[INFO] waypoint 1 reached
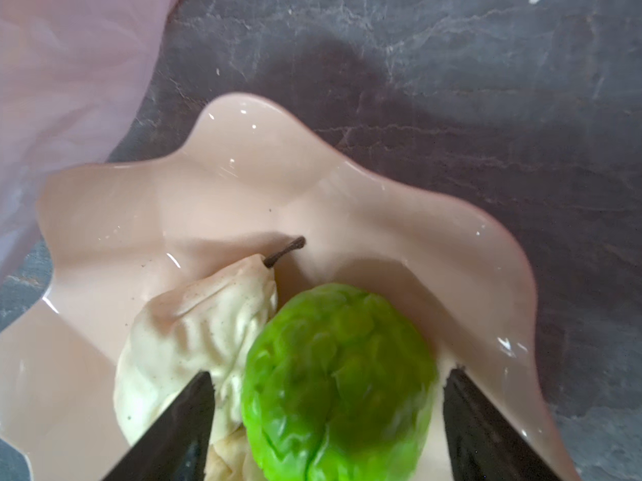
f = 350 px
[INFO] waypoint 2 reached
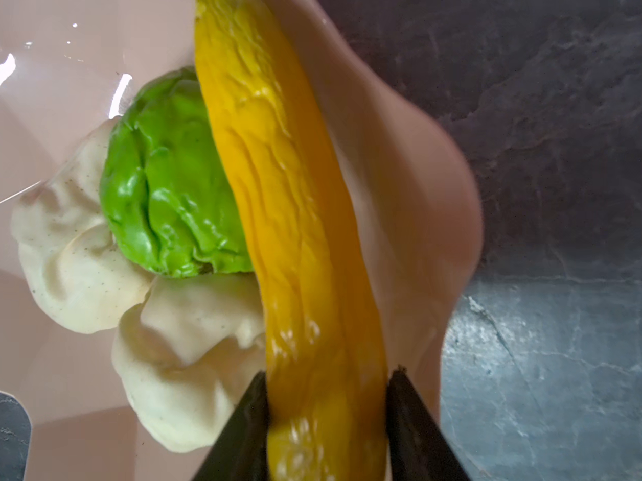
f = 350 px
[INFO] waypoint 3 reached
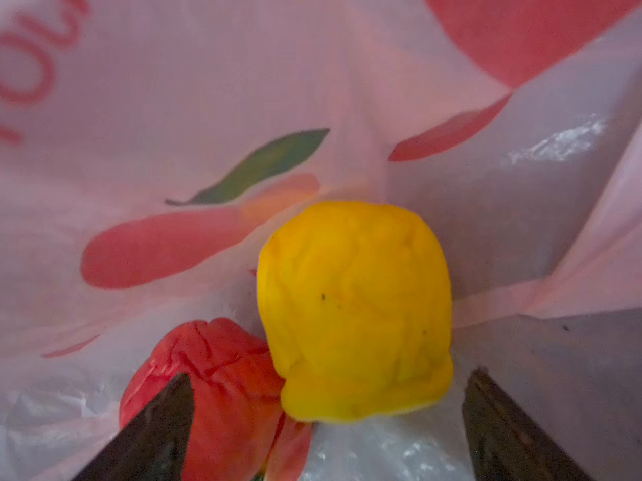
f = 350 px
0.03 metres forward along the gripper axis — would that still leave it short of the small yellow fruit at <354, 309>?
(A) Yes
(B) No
(B) No
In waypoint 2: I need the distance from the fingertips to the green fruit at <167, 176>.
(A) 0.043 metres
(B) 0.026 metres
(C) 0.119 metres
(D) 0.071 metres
(D) 0.071 metres
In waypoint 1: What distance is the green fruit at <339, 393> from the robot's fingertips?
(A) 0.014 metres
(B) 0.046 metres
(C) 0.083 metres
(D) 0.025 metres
(A) 0.014 metres
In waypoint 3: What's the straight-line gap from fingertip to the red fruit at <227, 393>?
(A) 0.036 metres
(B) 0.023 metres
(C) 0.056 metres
(A) 0.036 metres
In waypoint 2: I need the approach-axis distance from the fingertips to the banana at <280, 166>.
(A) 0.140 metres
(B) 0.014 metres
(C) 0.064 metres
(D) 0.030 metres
(B) 0.014 metres
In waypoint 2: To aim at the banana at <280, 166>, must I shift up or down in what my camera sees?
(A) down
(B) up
(B) up
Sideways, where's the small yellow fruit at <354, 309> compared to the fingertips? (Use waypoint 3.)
Right by 0.010 metres.
